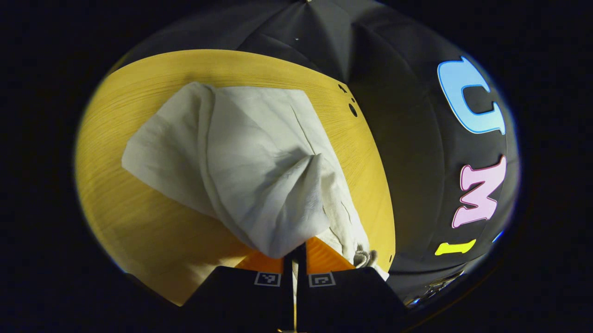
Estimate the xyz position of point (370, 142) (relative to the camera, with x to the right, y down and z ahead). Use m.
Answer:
(0.273, -0.110, 0.490)

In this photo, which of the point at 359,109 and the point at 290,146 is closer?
the point at 290,146

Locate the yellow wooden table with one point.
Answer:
[139,231]

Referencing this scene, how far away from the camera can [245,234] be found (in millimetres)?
112

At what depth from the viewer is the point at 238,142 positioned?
5.36 inches

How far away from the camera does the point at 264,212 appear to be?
123 millimetres

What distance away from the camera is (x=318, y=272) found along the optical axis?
0.068 metres

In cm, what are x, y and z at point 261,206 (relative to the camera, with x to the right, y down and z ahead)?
(-3.1, 3.8, 12.5)

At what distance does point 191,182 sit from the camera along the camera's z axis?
4.15 inches

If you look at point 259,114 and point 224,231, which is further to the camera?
point 259,114

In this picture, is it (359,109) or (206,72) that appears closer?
(206,72)

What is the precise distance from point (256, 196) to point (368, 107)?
23.57 inches

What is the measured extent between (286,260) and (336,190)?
0.135 metres

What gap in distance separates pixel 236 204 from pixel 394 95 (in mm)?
595

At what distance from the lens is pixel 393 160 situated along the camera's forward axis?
1.684ft

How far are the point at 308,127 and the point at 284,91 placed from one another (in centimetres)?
7.8

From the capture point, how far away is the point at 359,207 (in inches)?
11.44

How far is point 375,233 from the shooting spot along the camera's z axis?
0.349 metres
